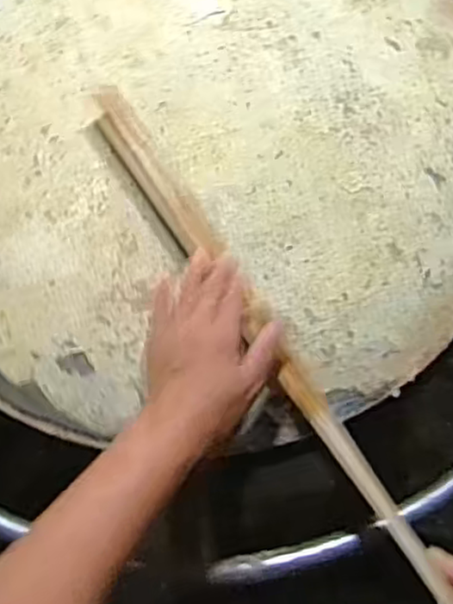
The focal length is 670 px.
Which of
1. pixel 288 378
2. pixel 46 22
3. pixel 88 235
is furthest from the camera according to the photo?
pixel 46 22

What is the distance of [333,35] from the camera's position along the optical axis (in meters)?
0.680

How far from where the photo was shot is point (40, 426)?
57.9 cm

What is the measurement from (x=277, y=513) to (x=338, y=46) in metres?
0.943

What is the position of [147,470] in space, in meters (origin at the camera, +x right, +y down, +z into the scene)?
(-0.052, 0.106, 0.457)

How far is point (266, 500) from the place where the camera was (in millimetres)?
1353

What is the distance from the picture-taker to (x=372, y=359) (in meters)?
0.589

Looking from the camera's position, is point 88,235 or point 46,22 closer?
point 88,235

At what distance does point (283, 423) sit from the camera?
0.577m

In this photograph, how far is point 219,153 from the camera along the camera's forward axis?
63.6 cm

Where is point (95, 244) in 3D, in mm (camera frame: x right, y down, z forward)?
(-122, -56, 614)

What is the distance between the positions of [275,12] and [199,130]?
0.168 meters

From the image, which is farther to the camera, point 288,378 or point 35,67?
point 35,67

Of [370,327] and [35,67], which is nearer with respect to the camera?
[370,327]

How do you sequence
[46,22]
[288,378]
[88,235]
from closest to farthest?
[288,378], [88,235], [46,22]

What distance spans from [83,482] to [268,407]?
0.182m

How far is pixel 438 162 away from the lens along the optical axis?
640mm

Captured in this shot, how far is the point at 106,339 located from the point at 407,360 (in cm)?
25.8

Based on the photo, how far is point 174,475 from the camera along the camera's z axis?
1.537 ft

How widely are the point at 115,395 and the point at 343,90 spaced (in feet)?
1.211

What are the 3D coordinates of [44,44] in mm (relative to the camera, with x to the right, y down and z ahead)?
(-196, -277, 676)

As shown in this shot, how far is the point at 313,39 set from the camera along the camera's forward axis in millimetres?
678

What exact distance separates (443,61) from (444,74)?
0.048 ft
